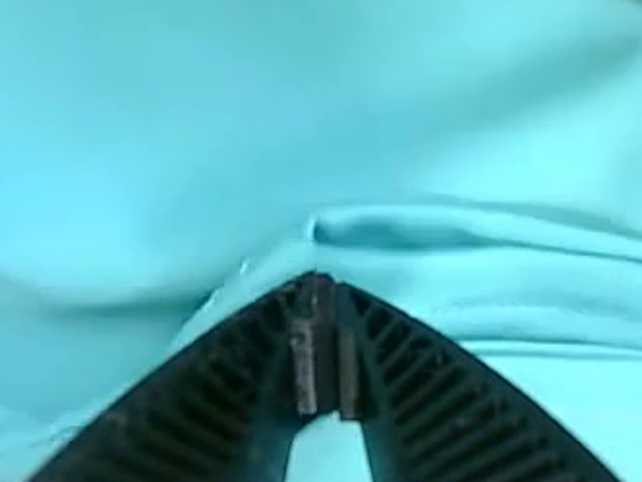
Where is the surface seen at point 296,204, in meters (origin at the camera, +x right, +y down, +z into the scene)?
(-0.004, -0.007, 0.161)

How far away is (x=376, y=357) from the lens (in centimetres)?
11.2

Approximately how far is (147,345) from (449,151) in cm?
6.5

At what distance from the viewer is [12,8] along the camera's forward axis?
0.500 ft

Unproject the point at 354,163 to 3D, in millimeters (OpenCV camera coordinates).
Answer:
(6, -14, 159)

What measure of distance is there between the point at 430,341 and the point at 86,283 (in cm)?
7.3

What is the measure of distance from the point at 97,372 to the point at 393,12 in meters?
0.085

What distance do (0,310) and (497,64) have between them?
10.0 cm

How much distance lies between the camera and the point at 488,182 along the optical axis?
0.519ft

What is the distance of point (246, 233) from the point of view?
16.2 cm

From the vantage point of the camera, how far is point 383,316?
12.2 centimetres

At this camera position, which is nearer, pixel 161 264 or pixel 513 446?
pixel 513 446

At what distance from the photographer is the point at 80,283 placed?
16.2 cm

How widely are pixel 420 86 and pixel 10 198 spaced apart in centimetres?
7.6

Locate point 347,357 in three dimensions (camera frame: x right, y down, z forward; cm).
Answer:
(0.3, 1.5, 11.8)

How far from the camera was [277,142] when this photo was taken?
0.519ft

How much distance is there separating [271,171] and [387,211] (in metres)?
0.022

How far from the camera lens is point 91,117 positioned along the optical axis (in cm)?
15.7

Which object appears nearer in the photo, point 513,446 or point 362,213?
point 513,446

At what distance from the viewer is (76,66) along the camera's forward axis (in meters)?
0.155

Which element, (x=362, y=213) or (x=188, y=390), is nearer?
(x=188, y=390)
